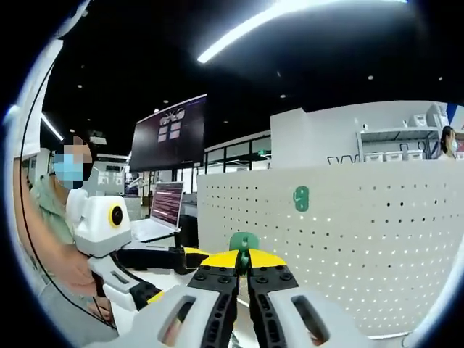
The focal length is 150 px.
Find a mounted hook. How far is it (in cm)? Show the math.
Location: (301, 198)
Edge pixels: (301, 185), (301, 212)
Apparent size = 212 - 185 = 27 px
Real size ≈ 4.6 cm
Depth = focal length * real size / apparent size = 150 * 4.6 / 27 = 25.6 cm
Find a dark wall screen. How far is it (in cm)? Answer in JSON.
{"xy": [170, 134], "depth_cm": 68.7}
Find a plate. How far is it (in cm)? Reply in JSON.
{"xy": [362, 239], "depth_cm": 17.0}
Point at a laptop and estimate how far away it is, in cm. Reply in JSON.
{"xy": [165, 206], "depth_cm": 77.0}
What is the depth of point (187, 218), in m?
2.446
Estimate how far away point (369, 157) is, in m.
1.456
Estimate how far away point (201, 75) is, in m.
1.984
